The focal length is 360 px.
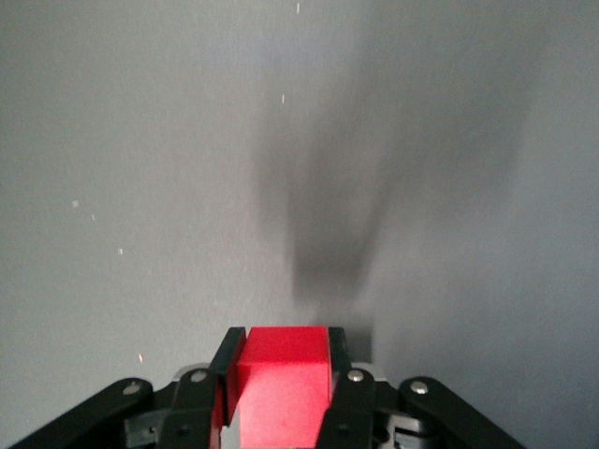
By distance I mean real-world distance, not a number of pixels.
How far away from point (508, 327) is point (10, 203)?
30.7 centimetres

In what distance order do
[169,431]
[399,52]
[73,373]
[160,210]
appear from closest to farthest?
1. [169,431]
2. [399,52]
3. [160,210]
4. [73,373]

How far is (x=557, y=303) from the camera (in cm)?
21.5

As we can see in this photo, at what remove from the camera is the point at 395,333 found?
0.727 feet

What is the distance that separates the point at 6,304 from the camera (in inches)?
8.84

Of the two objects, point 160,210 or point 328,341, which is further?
point 160,210

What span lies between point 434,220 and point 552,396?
140 millimetres

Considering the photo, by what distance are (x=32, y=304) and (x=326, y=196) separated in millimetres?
195

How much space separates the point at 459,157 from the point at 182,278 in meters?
0.174

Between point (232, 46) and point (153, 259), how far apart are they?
0.424ft

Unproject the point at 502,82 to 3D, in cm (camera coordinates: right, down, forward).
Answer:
(10.6, -7.6, 19.0)

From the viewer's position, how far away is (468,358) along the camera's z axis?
0.224 m

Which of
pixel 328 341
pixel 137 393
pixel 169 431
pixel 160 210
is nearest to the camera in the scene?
pixel 169 431

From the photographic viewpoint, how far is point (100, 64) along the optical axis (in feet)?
0.635

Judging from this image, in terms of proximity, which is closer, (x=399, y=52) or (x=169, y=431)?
(x=169, y=431)

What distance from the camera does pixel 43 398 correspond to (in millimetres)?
238

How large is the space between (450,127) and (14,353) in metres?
0.301

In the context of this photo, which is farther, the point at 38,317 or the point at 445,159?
the point at 38,317

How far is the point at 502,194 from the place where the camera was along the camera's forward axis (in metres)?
0.202

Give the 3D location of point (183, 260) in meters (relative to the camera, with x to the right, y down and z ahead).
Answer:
(-0.070, 0.021, 0.216)

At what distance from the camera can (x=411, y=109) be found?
19.4 cm

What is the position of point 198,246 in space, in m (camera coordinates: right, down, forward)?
(-0.061, 0.012, 0.214)

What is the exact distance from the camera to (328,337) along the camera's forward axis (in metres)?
0.149
